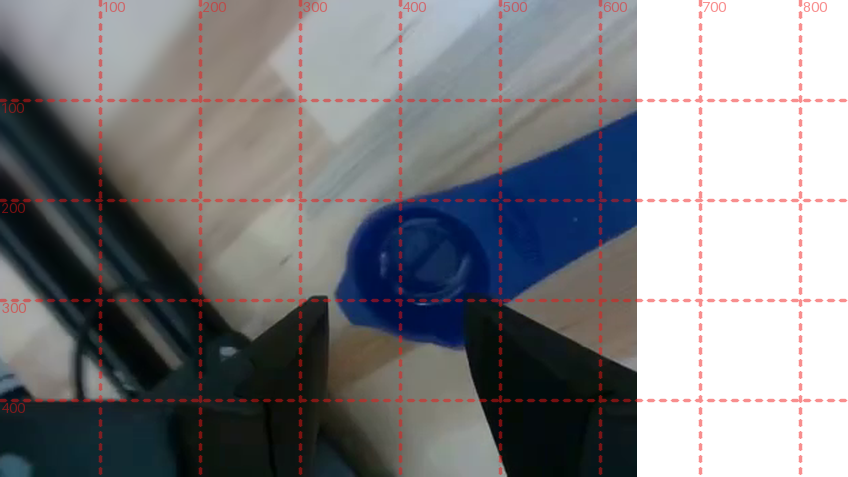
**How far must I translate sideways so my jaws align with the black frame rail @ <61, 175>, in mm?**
Lining my fingers up with the black frame rail @ <61, 175> takes a sideways move of 150 mm to the left.

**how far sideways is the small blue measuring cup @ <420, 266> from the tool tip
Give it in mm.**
The left/right displacement of the small blue measuring cup @ <420, 266> relative to the tool tip is 15 mm to the right.

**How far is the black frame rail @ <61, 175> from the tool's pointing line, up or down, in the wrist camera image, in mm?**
According to the wrist camera, the black frame rail @ <61, 175> sits relative to the claw's center line at 13 mm up.

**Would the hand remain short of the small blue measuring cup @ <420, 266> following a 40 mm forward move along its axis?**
Yep

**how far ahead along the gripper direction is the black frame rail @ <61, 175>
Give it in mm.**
To be level with the black frame rail @ <61, 175>, the gripper must still advance 108 mm.

